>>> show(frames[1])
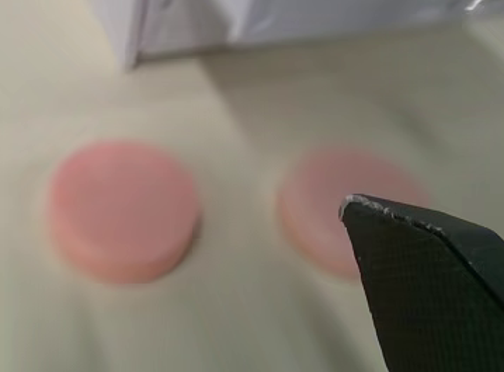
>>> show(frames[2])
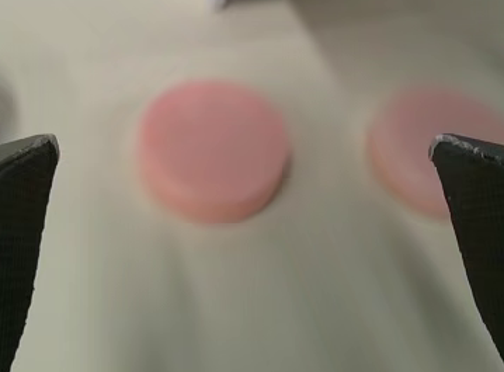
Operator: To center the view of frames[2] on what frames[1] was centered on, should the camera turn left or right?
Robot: right
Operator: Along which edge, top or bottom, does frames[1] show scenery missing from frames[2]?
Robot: top
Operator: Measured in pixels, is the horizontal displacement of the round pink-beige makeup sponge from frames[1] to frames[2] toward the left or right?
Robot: right
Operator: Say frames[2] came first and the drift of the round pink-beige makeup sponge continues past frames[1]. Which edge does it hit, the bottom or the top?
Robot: the bottom
